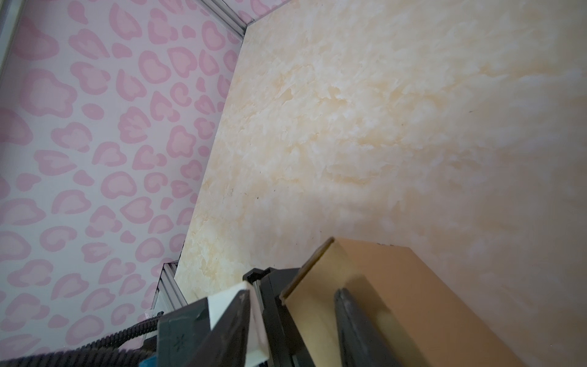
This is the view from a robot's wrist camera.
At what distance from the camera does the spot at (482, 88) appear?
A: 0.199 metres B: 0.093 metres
A
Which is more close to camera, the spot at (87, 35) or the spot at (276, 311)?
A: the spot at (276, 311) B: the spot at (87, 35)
A
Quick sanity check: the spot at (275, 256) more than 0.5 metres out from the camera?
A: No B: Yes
A
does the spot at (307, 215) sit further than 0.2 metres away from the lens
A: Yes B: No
A
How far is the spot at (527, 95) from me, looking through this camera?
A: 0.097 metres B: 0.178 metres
B
